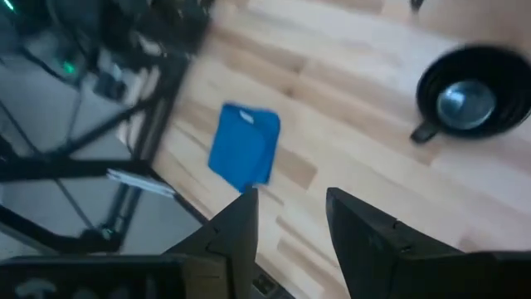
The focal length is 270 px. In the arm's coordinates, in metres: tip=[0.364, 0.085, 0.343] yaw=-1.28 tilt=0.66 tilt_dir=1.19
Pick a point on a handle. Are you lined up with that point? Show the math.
Handle: pixel (426, 131)
Where the gripper would land if lowered vertically: (395, 170)
Gap right in the image: about 0.044 m
Gap up in the image: about 0.053 m
Image right, in the arm's axes = (cos(yaw), sin(yaw)) = (cos(-1.28), sin(-1.28)) = (0.287, -0.958)
Image up, in the arm's axes = (-sin(yaw), cos(yaw)) = (0.958, 0.287)
Move = gap right * image right + gap up * image up = 0.044 * (0.287, -0.958) + 0.053 * (0.958, 0.287) = (0.063, -0.027) m
Target = tip + move = (0.364, 0.085) + (0.063, -0.027) = (0.427, 0.058) m
Length of the move = sqrt(0.063^2 + (-0.027)^2) = 0.069 m
Lined up (within 0.02 m)? 0.069 >= 0.02, so no
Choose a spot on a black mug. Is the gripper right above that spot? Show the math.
Black mug: pixel (489, 65)
Where the gripper would land if lowered vertically: (395, 170)
Gap right in the image: about 0.110 m
Gap up in the image: about 0.129 m
Image right, in the arm's axes = (cos(yaw), sin(yaw)) = (cos(-1.28), sin(-1.28)) = (0.287, -0.958)
Image up, in the arm's axes = (-sin(yaw), cos(yaw)) = (0.958, 0.287)
Move = gap right * image right + gap up * image up = 0.110 * (0.287, -0.958) + 0.129 * (0.958, 0.287) = (0.155, -0.068) m
Target = tip + move = (0.364, 0.085) + (0.155, -0.068) = (0.519, 0.017) m
Length of the move = sqrt(0.155^2 + (-0.068)^2) = 0.169 m
Lined up (within 0.02 m)? 0.169 >= 0.02, so no
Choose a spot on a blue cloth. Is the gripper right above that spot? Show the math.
Blue cloth: pixel (244, 146)
Where the gripper would land if lowered vertically: (395, 170)
Gap right in the image: about -0.278 m
Gap up in the image: about 0.043 m
Image right, in the arm's axes = (cos(yaw), sin(yaw)) = (cos(-1.28), sin(-1.28)) = (0.287, -0.958)
Image up, in the arm's axes = (-sin(yaw), cos(yaw)) = (0.958, 0.287)
Move = gap right * image right + gap up * image up = -0.278 * (0.287, -0.958) + 0.043 * (0.958, 0.287) = (-0.039, 0.279) m
Target = tip + move = (0.364, 0.085) + (-0.039, 0.279) = (0.325, 0.364) m
Length of the move = sqrt((-0.039)^2 + 0.279^2) = 0.282 m
Lined up (within 0.02 m)? 0.282 >= 0.02, so no
